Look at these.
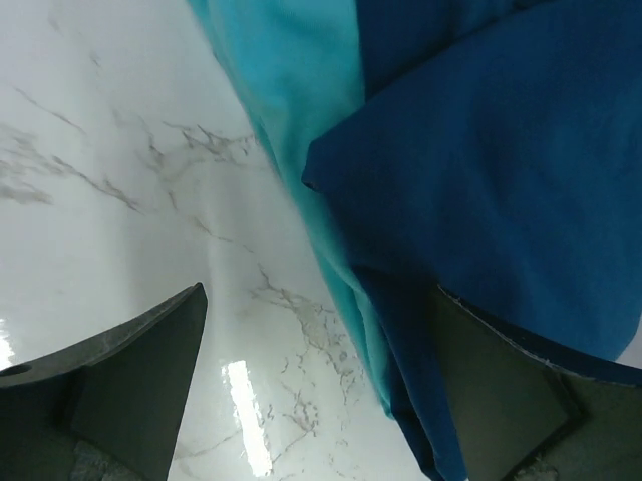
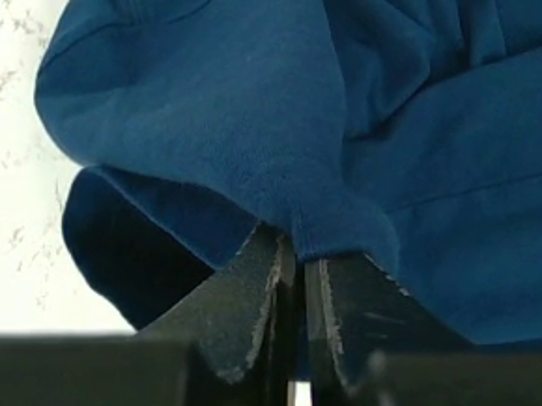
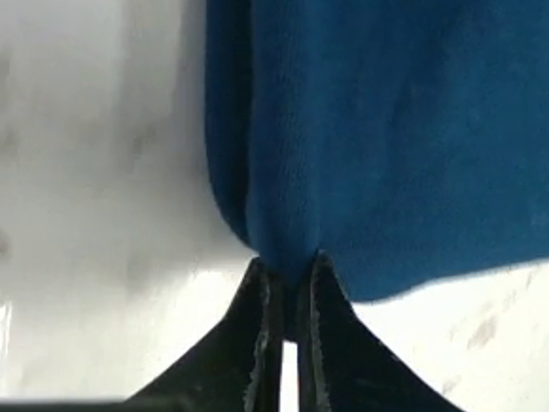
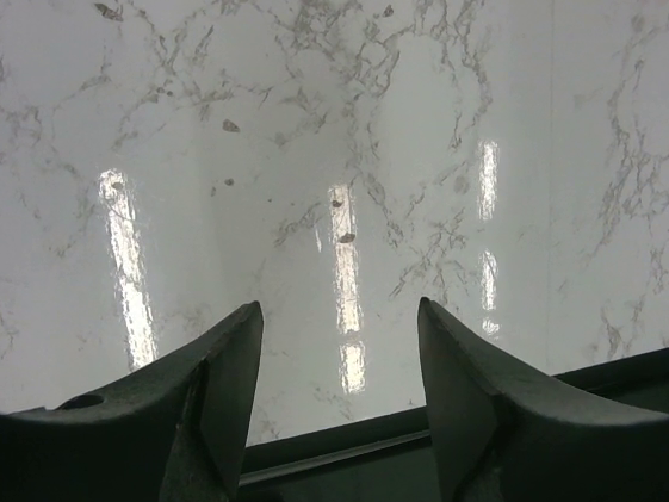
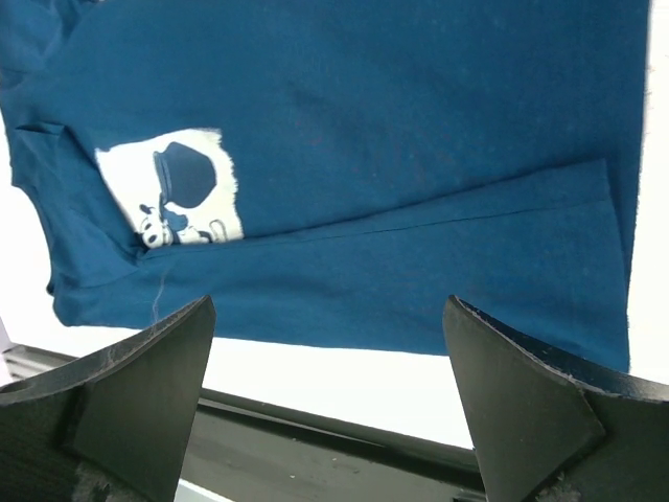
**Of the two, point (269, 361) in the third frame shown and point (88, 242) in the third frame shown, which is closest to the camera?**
point (269, 361) in the third frame shown

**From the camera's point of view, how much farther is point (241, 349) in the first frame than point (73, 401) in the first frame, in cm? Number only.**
9.7

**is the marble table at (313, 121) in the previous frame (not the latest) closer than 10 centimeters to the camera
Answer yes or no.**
No.

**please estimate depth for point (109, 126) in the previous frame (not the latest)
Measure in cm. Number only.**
26.8

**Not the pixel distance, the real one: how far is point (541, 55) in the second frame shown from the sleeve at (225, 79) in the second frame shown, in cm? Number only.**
16.5

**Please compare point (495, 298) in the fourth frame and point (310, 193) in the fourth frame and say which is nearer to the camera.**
point (310, 193) in the fourth frame

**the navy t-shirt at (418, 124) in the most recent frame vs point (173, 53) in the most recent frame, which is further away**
point (173, 53) in the most recent frame

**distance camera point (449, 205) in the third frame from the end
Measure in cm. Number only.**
17.7

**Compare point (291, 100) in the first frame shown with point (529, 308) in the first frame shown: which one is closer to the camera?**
point (291, 100) in the first frame shown

